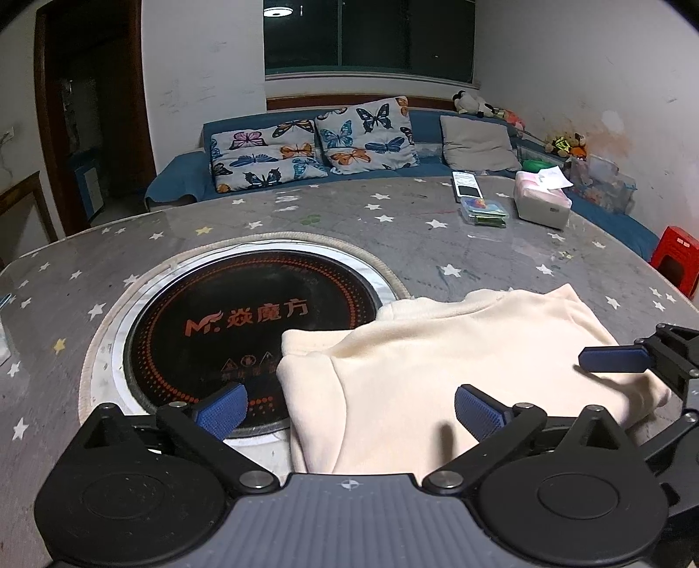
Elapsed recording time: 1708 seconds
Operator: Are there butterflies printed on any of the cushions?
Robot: Yes, on two of them.
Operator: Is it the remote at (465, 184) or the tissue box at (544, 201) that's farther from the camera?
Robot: the remote
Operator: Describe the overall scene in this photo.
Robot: A table with a star-patterned grey cover holds a round black cooktop, a cream-colored piece of fabric and a few small items near the far edge. Black gripper fingers with blue pads reach in from the bottom and right. Behind the table is a blue sofa with butterfly-print cushions, in a room with white walls and a dark window.
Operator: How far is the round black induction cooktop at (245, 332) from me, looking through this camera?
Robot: 260 mm
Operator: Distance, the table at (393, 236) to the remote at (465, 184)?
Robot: 257 mm
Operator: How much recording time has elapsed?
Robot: The elapsed recording time is 1708 seconds.
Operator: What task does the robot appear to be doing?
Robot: Handling or folding a cloth item
